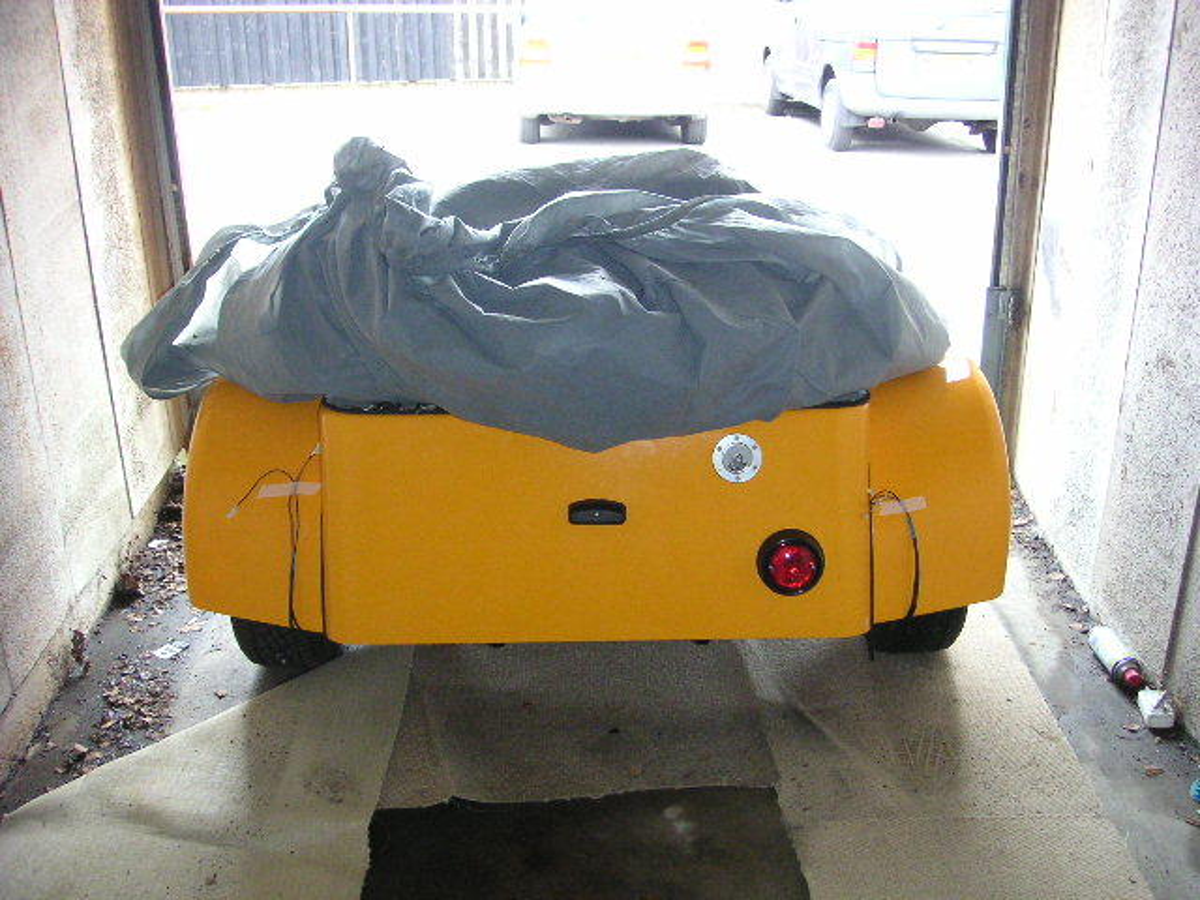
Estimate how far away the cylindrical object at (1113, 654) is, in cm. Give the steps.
Endpoints: (1092, 626), (1141, 688)
Actual size ≈ 17.4 cm
Apparent size = √((1141 − 1092)² + (688 − 626)²) = 79 px
Focal length ≈ 1320 px
Distance from the camera = focal length × actual size ÷ apparent size = 1320 × 17.4 ÷ 79 = 290.7 cm
